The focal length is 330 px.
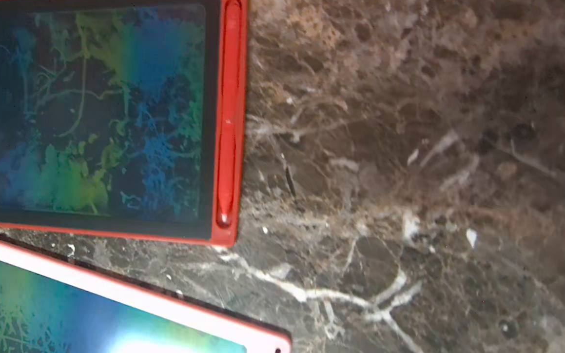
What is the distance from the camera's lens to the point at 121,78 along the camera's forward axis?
7.93 inches

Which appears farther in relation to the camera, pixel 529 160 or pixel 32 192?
pixel 32 192

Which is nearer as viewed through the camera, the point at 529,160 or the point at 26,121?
the point at 529,160

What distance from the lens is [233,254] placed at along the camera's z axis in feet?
0.634

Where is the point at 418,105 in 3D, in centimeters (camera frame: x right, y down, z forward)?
(7.2, -3.4, 18.9)

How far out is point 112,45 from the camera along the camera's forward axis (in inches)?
8.00

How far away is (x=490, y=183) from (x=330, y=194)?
3.19 inches

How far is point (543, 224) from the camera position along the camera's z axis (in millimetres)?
181

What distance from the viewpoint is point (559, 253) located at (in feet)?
0.589

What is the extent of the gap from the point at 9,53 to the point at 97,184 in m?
0.106

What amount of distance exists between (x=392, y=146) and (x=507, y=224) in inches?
2.70

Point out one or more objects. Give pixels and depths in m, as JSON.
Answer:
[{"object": "red stylus", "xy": [232, 110], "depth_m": 0.194}]

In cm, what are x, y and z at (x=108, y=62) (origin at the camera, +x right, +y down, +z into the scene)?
(-11.0, -6.7, 20.3)

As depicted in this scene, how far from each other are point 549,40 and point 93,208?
267 millimetres

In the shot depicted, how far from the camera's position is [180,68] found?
198 millimetres

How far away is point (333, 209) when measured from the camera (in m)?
0.190

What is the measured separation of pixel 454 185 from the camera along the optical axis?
0.186 meters
